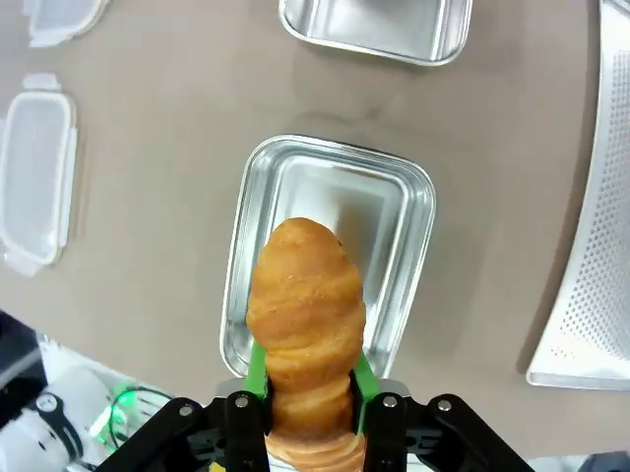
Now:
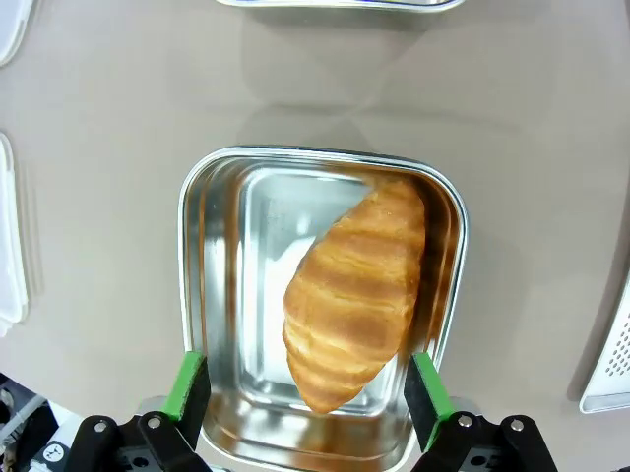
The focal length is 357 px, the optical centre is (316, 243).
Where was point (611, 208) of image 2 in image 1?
[555, 217]
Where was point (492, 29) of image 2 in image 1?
[475, 76]
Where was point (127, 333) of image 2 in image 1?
[159, 278]
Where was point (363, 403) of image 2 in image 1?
hidden
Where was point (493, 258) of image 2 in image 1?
[458, 242]
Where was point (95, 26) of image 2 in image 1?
[174, 24]
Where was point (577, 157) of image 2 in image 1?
[529, 175]
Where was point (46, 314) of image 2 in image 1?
[80, 258]
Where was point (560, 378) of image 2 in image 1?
[509, 351]
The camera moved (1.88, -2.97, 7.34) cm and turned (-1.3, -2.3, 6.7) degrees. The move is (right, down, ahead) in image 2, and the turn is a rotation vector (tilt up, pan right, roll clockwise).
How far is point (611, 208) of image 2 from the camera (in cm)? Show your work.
Match in image 1: (555, 217)
Lens distortion: too large to triangulate
Estimated depth ≈ 17.1 cm
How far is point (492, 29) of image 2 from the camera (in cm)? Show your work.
Match in image 1: (475, 76)
Lens distortion: too large to triangulate
Estimated depth ≈ 15.4 cm
